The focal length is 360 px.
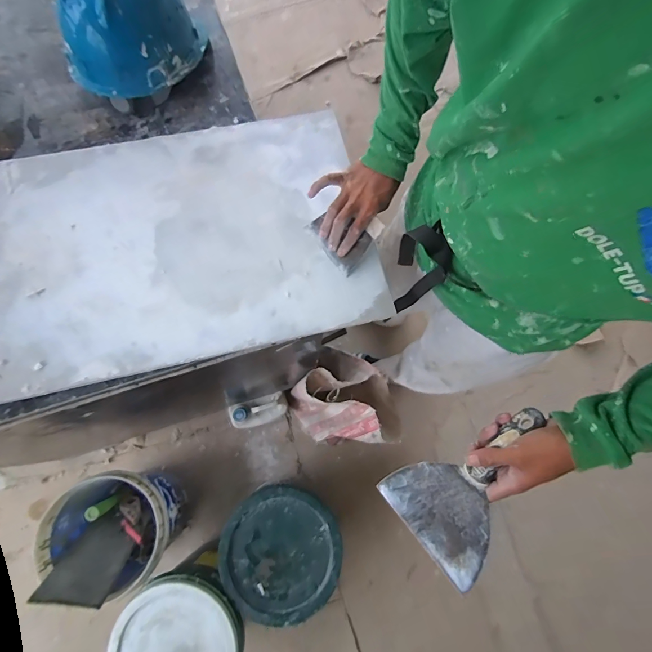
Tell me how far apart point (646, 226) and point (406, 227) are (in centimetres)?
41.6

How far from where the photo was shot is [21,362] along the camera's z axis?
501 millimetres

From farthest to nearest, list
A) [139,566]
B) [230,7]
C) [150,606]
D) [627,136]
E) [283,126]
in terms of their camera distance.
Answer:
[230,7] → [139,566] → [150,606] → [283,126] → [627,136]

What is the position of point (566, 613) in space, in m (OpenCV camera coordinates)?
(0.830, 0.995, 1.229)

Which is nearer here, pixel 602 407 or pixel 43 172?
pixel 602 407

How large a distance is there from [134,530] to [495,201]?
115.4 centimetres

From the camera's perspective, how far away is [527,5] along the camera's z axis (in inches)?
8.54

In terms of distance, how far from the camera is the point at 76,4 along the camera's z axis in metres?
0.547

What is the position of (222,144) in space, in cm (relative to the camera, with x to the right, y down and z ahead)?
(-18.4, -31.9, 63.0)

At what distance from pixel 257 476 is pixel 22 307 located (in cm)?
92.3

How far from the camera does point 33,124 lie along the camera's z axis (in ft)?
2.074

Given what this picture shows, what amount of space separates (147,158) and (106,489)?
975 millimetres

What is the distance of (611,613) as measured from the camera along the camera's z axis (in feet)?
4.036

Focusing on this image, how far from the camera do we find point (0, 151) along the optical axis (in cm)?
60.7

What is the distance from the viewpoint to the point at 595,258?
0.899 feet

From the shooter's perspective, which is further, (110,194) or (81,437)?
(81,437)

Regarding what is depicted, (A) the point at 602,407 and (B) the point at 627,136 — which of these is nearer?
(B) the point at 627,136

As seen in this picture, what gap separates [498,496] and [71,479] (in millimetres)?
1300

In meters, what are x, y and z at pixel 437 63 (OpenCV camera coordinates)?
(0.135, -0.318, 0.441)

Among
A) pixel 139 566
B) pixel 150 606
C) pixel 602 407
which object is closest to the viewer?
pixel 602 407

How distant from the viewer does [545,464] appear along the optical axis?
0.370 meters

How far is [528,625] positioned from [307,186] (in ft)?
5.008

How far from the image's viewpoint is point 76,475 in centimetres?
113.8
